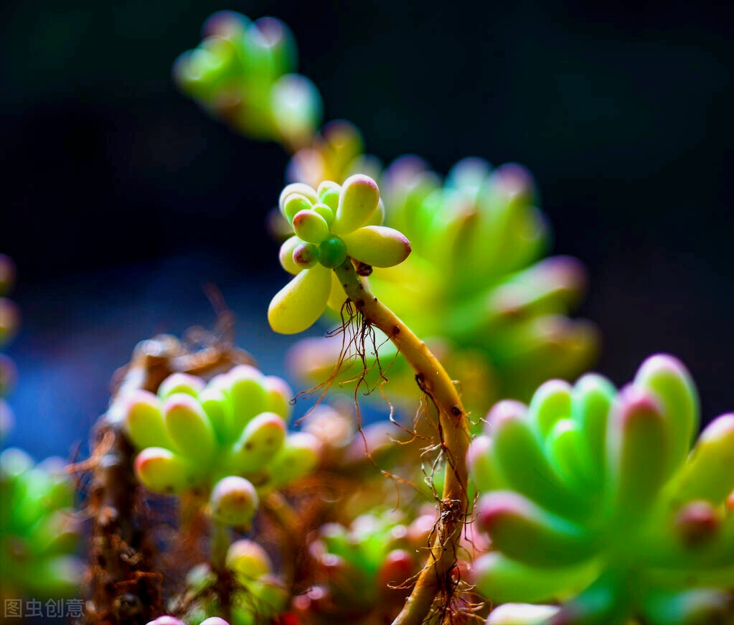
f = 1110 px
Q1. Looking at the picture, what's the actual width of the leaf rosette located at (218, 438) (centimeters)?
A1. Approximately 3 cm

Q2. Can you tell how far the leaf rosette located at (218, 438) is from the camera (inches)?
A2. Approximately 7 in

